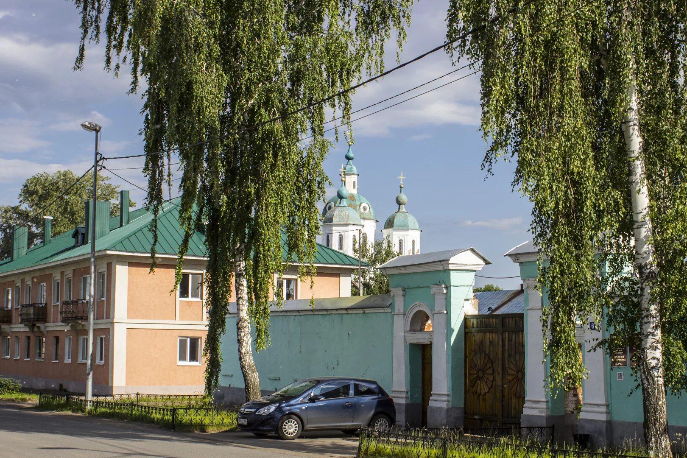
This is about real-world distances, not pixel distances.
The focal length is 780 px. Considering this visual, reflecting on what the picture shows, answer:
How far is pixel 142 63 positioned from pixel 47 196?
48.2 metres

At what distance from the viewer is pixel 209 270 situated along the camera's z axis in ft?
62.0

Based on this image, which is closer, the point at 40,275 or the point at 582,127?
the point at 582,127

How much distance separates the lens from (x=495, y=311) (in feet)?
80.5

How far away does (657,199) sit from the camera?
463 inches

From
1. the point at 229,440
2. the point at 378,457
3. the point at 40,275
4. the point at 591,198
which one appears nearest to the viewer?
the point at 591,198

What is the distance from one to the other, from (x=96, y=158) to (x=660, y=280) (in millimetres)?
19808

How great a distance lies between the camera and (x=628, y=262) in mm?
12330

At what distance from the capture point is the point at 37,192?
63955 mm

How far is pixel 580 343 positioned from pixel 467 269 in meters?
3.95

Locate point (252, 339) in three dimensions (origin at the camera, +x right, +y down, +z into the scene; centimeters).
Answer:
(-312, 376, 2673)

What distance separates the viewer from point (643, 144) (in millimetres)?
11820

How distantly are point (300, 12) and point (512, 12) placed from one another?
373 inches

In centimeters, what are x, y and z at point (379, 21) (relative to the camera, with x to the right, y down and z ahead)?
(95, -542, 2059)

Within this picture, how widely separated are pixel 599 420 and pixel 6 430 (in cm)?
1358

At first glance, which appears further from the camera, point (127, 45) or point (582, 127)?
point (127, 45)

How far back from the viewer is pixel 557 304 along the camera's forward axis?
11460 millimetres

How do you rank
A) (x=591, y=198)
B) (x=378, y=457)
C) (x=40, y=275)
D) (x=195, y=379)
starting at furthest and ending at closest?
(x=40, y=275), (x=195, y=379), (x=378, y=457), (x=591, y=198)

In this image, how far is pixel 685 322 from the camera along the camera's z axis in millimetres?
11750

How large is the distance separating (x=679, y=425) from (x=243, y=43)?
40.4 ft

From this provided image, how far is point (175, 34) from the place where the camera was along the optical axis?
17815 millimetres

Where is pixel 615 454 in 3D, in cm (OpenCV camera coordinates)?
(380, 315, 1069)
